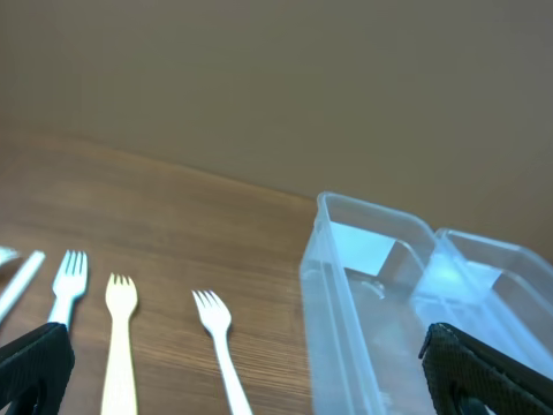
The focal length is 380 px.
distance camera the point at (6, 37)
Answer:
51.3 centimeters
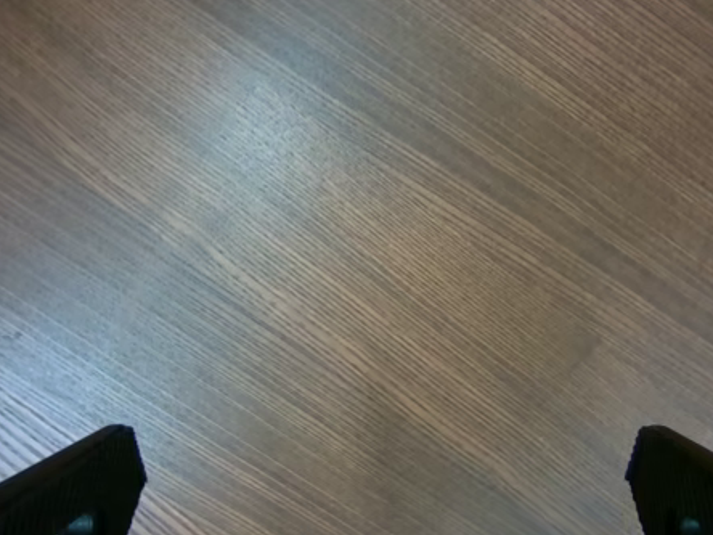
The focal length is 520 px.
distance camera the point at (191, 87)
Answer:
28.1 centimeters
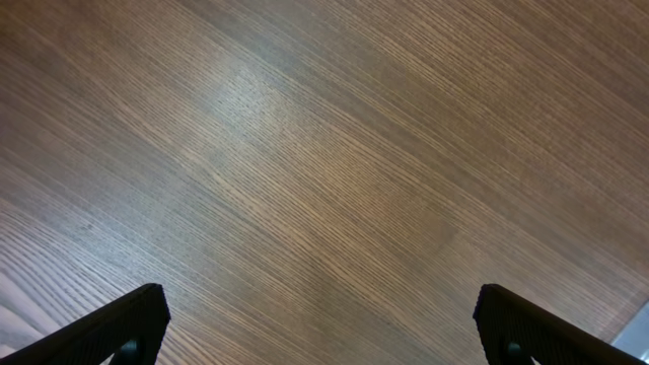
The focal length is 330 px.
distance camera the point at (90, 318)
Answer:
7.0 centimeters
